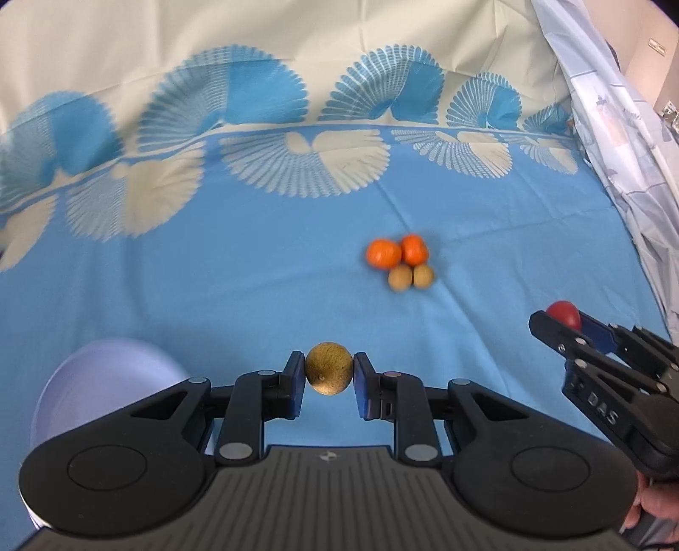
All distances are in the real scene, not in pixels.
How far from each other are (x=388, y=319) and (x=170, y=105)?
1.356 ft

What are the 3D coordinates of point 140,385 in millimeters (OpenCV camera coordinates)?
(-170, 90, 234)

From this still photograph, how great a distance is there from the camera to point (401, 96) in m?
0.46

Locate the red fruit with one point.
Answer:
[564, 315]

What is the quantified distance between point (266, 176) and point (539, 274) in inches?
15.63

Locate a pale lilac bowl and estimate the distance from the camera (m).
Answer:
(106, 373), 0.231 m

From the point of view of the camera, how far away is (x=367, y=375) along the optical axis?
0.355 feet

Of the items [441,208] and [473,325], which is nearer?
[473,325]

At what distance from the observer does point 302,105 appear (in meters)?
0.40

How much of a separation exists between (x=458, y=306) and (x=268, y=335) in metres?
0.20

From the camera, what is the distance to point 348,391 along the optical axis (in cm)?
26.1

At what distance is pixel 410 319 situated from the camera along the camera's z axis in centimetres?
31.0

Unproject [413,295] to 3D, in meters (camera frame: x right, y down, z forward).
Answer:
(0.086, 0.012, 0.327)

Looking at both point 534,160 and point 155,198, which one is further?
point 534,160

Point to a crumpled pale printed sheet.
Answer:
[615,140]

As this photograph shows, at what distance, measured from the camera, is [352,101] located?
0.43m

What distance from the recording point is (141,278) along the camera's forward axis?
30.3 cm

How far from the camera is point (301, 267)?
33.3 cm

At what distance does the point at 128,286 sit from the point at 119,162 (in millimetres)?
225

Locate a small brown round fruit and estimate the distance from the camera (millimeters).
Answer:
(329, 368), 130 millimeters

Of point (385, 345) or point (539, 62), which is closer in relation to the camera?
point (385, 345)
